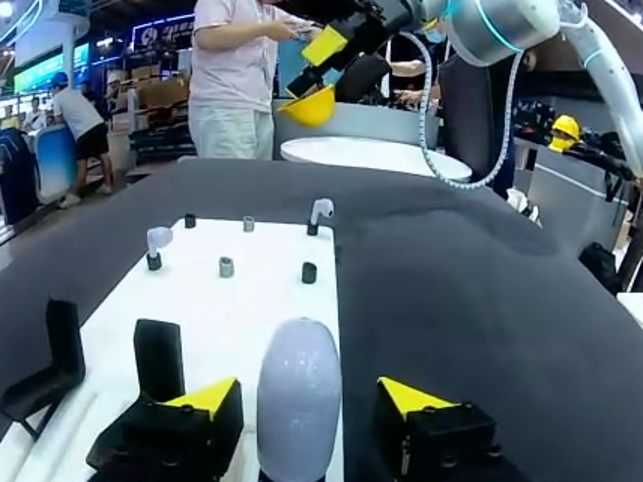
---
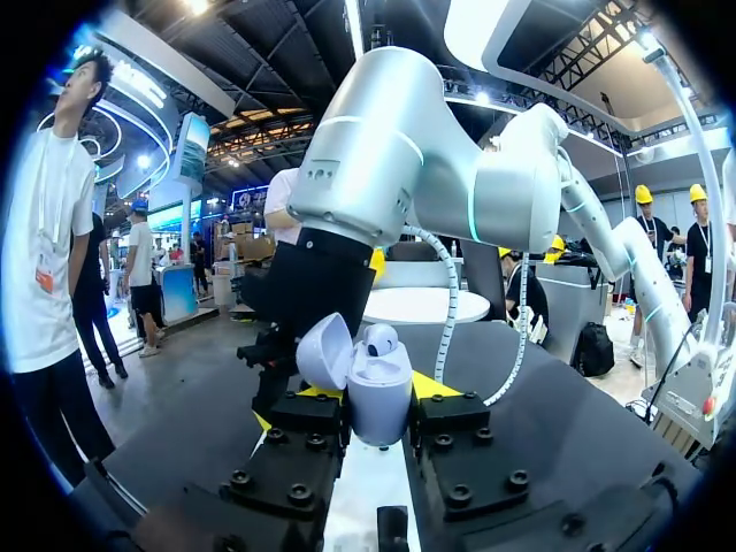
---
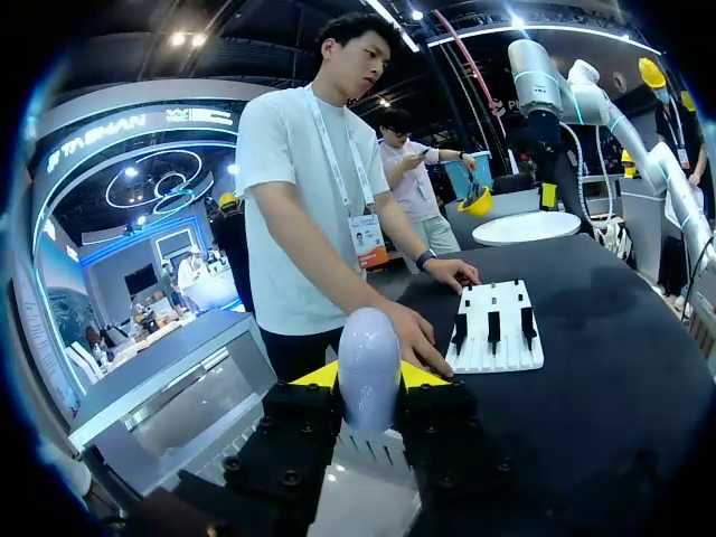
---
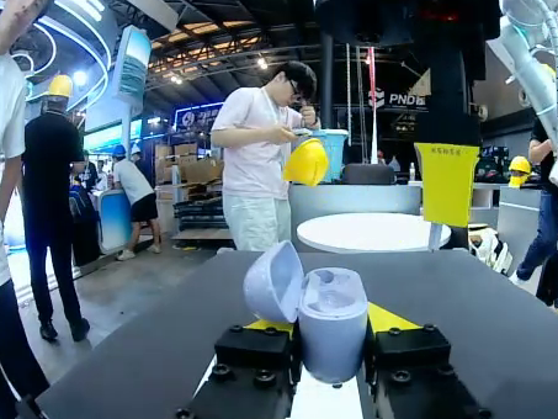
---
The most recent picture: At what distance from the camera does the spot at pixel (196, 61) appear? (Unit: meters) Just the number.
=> 4.886
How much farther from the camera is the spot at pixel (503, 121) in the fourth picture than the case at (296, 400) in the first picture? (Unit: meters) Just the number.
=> 3.289
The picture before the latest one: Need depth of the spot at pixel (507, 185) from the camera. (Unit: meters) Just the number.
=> 1.271
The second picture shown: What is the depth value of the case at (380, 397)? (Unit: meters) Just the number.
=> 0.083
